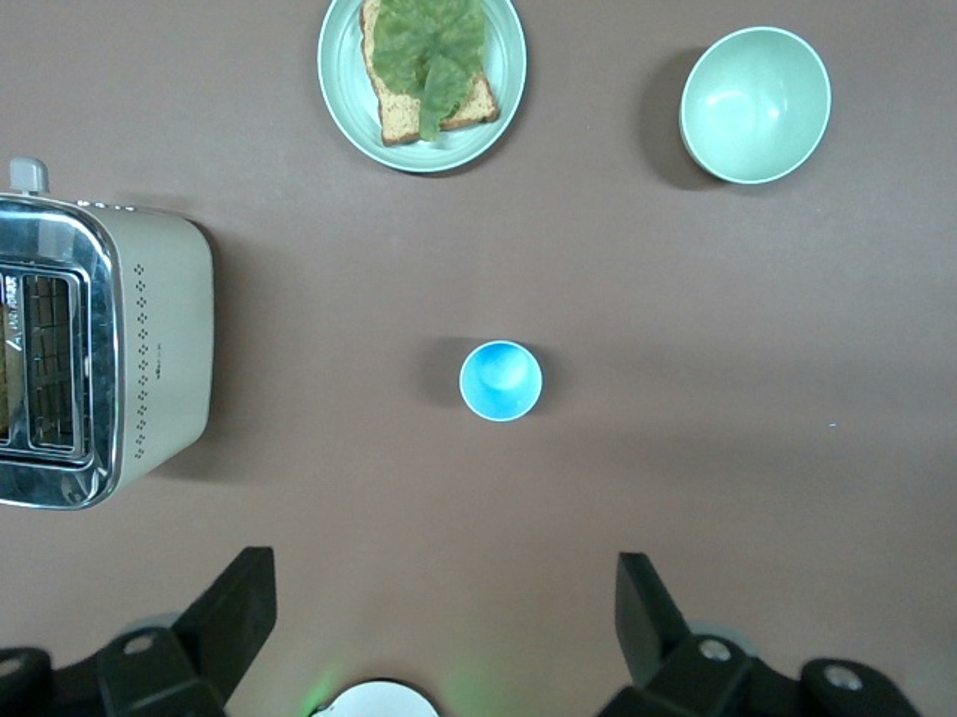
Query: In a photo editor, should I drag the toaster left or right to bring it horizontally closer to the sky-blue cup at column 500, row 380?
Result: right
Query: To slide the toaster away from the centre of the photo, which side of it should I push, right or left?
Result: right
